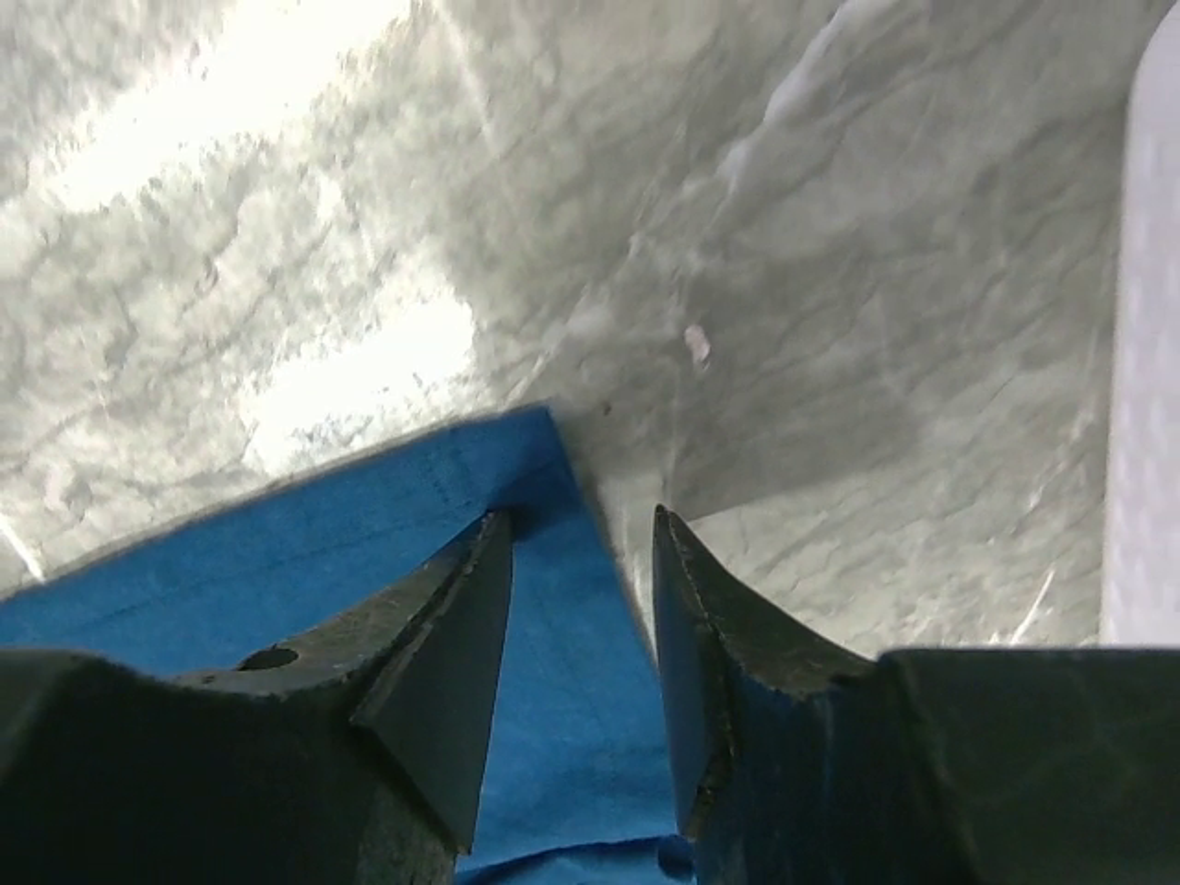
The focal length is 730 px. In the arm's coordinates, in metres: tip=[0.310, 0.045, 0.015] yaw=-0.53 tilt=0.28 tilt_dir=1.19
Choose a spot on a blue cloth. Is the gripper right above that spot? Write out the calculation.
Blue cloth: pixel (576, 810)
Spot straight below the gripper: (581, 512)
Offset right in the image ~ -0.004 m
Offset up in the image ~ -0.114 m
Image right, in the arm's axes = (cos(yaw), sin(yaw)) = (cos(-0.53), sin(-0.53)) = (0.863, -0.506)
Image up, in the arm's axes = (-sin(yaw), cos(yaw)) = (0.506, 0.863)
Move = offset right * image right + offset up * image up = -0.004 * (0.863, -0.506) + (-0.114) * (0.506, 0.863) = (-0.061, -0.096) m
Target = tip + move = (0.310, 0.045) + (-0.061, -0.096) = (0.249, -0.051) m
Distance to move = sqrt((-0.061)**2 + (-0.096)**2) = 0.114 m
Lined up (within 0.02 m)? 0.114 >= 0.02, so no
